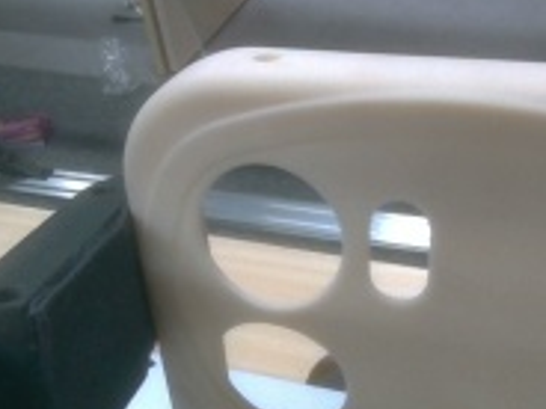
[request] depth from camera for pixel column 132, row 99
a: 608.0 centimetres
b: 325.6 centimetres
c: 174.4 centimetres
[reply] c
[request] What's the distance from my viewpoint to the cream phone case at column 514, row 247?
a: 23.5 centimetres
b: 12.7 centimetres
c: 6.8 centimetres
[reply] c
[request] whats closer to the camera pixel column 535, row 208 or pixel column 206, row 321
a: pixel column 535, row 208
b: pixel column 206, row 321
[reply] a
[request] In this picture, how far from the camera is pixel column 4, row 51?
a: 621.5 centimetres
b: 1085.5 centimetres
c: 203.7 centimetres
d: 355.8 centimetres
[reply] c
[request] For pixel column 321, row 19 and pixel column 123, row 327, how much farther from the camera is the first?
a: 115.7 centimetres
b: 316.9 centimetres
c: 191.4 centimetres
d: 524.6 centimetres
[reply] c
[request] the depth at pixel column 405, row 143?
a: 14.2 centimetres
b: 6.7 centimetres
[reply] b
